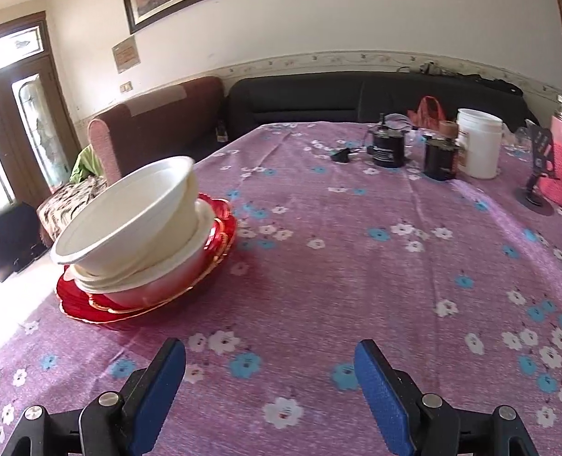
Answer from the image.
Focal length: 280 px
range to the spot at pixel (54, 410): 14.0 centimetres
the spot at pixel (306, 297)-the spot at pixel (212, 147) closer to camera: The spot at pixel (306, 297)
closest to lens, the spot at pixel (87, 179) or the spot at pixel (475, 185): The spot at pixel (475, 185)
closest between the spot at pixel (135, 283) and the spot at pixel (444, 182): The spot at pixel (135, 283)
